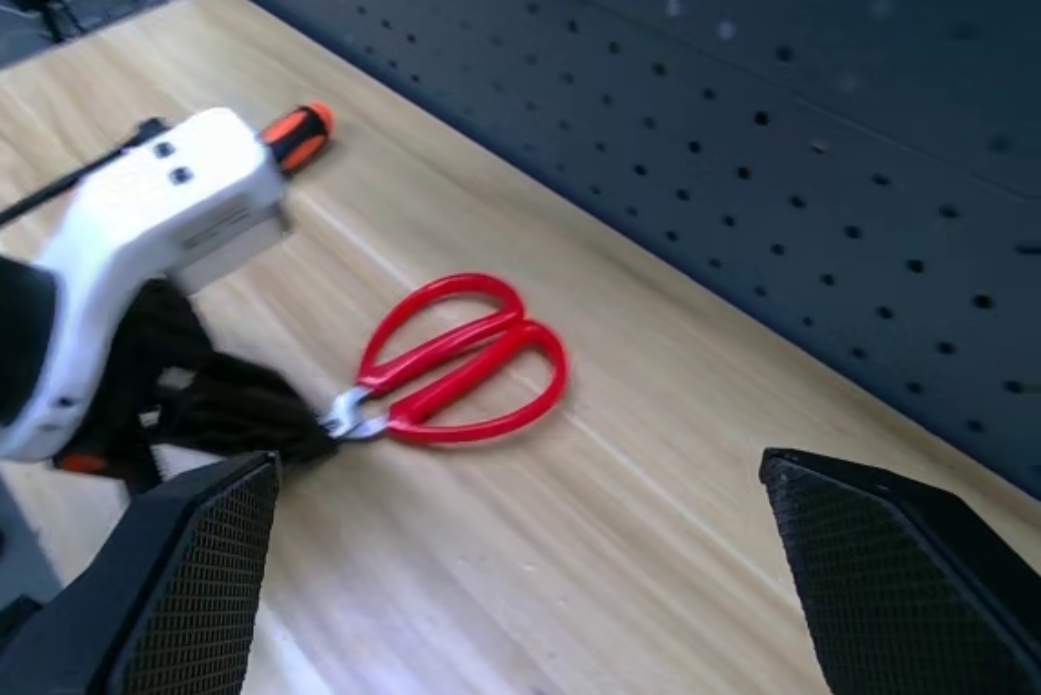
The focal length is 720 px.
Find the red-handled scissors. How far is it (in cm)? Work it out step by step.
Pixel: (504, 332)
Edge pixels: (360, 363), (564, 353)
Apparent size = √((564 - 360)² + (363 - 353)²) = 204 px
True size ≈ 9.3 cm
Distance = focal length · true size / apparent size = 720 · 9.3 / 204 = 32.8 cm
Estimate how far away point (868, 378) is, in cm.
30.7
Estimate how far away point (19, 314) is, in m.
0.198
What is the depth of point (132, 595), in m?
0.064
